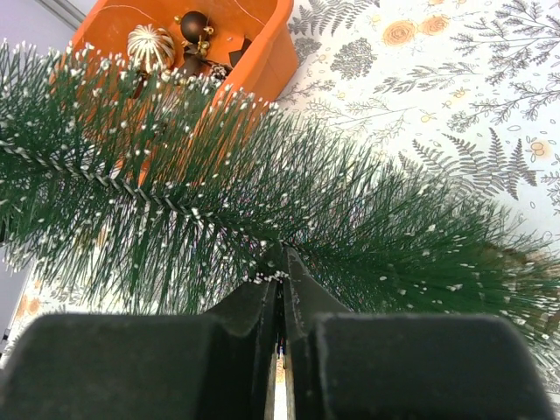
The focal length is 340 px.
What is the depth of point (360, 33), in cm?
44.2
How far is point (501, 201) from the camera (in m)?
0.313
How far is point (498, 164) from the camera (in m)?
0.325
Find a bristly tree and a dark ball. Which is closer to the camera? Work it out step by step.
Bristly tree: pixel (150, 200), depth ≈ 13.1 cm
Dark ball: pixel (193, 22), depth ≈ 53.2 cm
Depths: 13.1 < 53.2
Answer: bristly tree
